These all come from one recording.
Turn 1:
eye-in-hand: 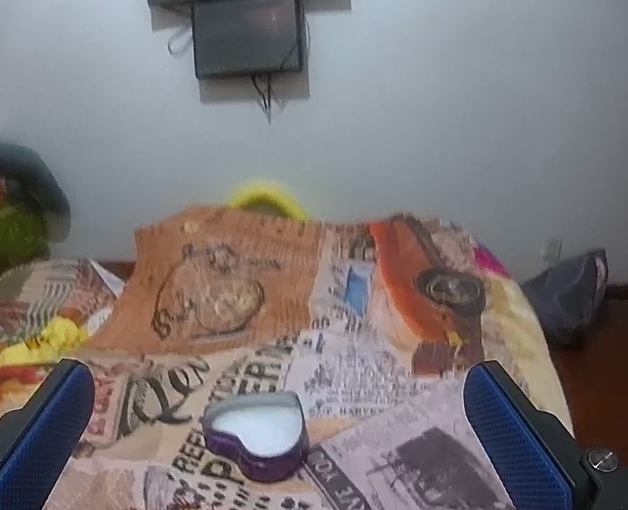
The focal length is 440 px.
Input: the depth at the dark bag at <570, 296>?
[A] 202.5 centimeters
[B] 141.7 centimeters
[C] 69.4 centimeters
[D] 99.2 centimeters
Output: [B]
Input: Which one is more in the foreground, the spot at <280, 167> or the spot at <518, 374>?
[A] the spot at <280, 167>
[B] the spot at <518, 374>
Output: [B]
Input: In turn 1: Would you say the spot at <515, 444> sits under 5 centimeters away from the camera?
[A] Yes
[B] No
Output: [B]
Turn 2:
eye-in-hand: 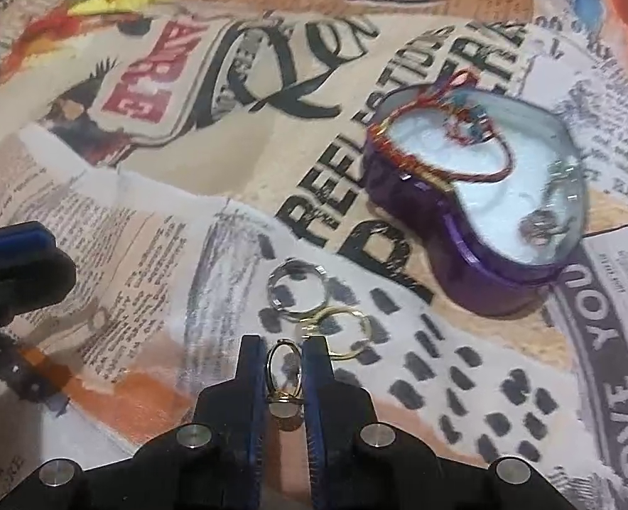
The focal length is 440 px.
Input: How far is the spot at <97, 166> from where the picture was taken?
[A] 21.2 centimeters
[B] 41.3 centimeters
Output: [A]
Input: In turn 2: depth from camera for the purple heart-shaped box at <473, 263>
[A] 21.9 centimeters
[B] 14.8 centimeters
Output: [B]
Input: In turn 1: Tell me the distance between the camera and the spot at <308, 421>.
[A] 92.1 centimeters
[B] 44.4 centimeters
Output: [B]
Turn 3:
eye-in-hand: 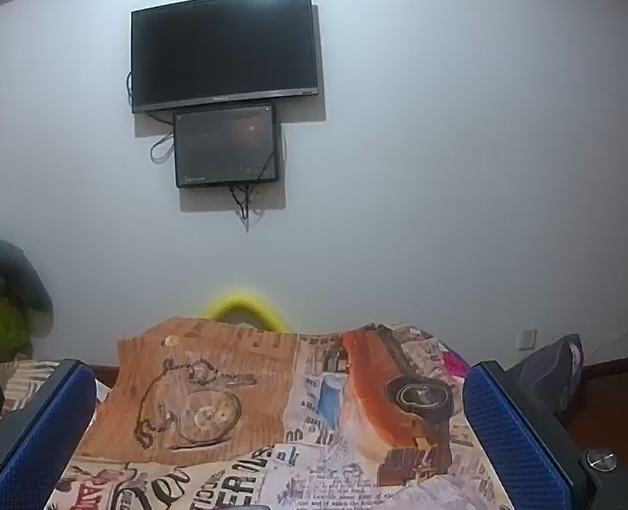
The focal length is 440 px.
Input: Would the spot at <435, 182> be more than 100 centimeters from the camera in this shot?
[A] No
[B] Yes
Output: [B]
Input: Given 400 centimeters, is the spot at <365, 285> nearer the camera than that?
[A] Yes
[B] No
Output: [A]
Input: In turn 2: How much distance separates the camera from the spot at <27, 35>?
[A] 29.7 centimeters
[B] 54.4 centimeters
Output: [A]
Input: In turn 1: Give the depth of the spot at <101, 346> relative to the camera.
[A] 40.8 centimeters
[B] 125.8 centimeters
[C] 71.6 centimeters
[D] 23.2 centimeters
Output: [C]
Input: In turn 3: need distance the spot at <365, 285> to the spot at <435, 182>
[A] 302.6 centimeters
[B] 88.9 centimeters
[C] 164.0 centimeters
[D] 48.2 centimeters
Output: [D]
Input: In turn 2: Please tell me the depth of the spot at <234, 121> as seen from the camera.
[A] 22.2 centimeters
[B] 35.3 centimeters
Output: [A]
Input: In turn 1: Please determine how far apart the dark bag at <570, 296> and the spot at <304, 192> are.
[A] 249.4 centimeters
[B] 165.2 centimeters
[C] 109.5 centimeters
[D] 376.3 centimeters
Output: [C]
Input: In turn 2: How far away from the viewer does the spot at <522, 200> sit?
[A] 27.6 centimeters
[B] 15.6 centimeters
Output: [B]
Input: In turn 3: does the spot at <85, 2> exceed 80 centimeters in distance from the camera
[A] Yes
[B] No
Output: [A]
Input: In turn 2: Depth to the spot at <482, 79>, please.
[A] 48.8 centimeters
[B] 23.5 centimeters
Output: [B]
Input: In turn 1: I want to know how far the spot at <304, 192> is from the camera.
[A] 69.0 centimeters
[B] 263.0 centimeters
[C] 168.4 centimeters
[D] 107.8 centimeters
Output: [C]
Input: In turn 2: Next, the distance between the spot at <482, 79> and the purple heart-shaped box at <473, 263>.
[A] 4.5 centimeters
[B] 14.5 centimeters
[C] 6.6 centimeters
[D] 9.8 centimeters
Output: [B]
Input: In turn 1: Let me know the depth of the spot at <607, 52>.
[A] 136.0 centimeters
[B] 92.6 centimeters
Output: [A]
